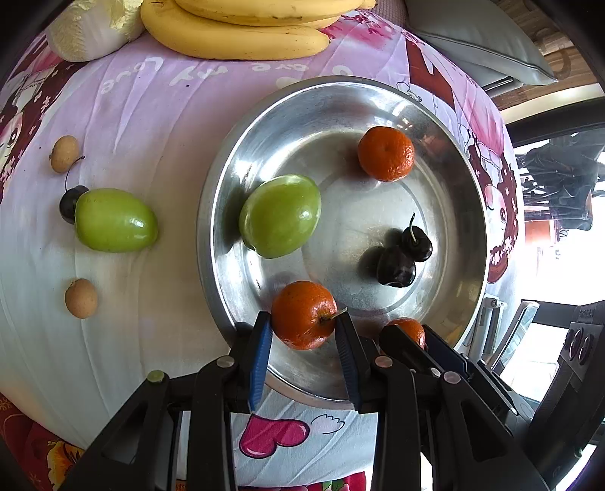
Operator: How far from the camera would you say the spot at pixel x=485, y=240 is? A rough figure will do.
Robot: 167 mm.
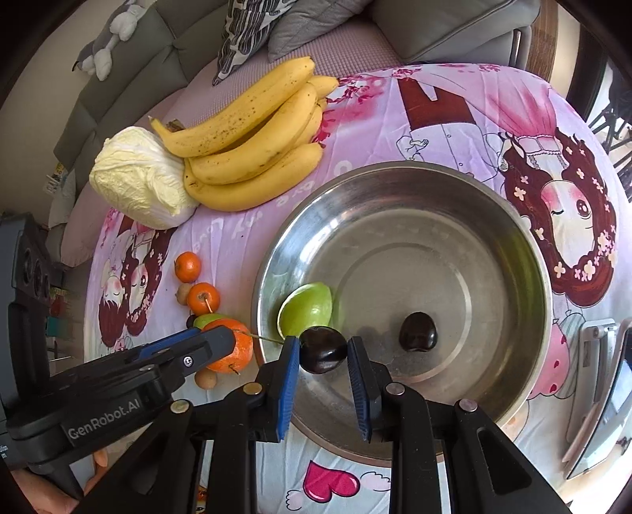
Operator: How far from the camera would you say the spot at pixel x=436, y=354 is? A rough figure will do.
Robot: 168 mm.
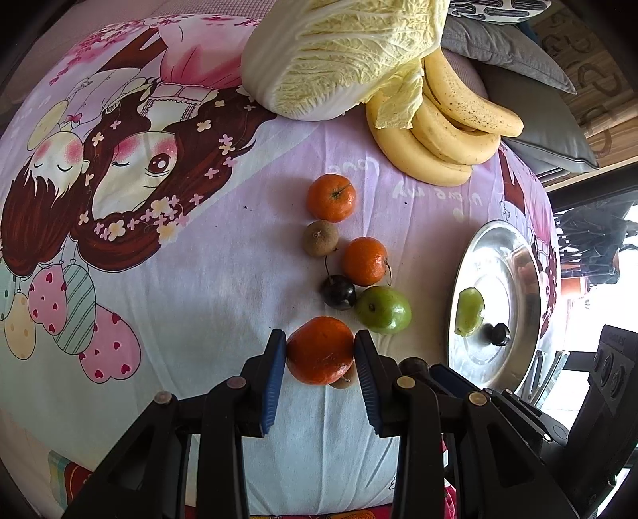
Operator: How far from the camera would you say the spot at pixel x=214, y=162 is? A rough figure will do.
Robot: 168 mm.
